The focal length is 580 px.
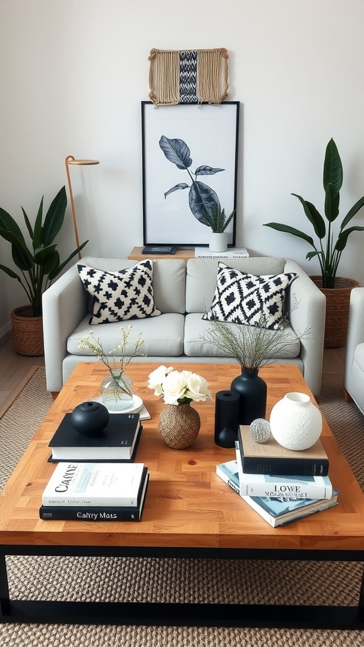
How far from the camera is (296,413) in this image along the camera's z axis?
1.65m

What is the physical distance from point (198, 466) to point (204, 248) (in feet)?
8.00

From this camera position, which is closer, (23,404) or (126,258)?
(23,404)

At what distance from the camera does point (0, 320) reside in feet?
13.8

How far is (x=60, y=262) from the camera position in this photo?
4211mm

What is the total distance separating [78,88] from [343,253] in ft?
7.09

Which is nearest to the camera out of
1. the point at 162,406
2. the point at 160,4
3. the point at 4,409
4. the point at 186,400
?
the point at 186,400

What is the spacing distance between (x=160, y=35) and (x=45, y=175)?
47.4 inches

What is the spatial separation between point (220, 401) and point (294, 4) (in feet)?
9.72

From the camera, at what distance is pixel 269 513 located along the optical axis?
1.54 m

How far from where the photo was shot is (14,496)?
1.65 metres

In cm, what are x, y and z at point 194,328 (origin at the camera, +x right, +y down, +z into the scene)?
(7, 3, 319)

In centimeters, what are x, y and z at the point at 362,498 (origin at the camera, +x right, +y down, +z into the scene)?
(52, 50, 165)

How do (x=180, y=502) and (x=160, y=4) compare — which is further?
(x=160, y=4)

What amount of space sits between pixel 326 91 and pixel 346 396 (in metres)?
2.05

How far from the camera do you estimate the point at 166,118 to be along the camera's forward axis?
3.90m

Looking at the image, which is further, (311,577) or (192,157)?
(192,157)

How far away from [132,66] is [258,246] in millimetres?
1487

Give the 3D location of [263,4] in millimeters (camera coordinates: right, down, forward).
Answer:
(518, -2037, 3686)

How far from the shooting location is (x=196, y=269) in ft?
11.6

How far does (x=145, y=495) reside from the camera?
5.41 ft

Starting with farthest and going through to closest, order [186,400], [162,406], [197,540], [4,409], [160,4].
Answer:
[160,4]
[4,409]
[162,406]
[186,400]
[197,540]

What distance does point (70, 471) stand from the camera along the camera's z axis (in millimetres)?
1676
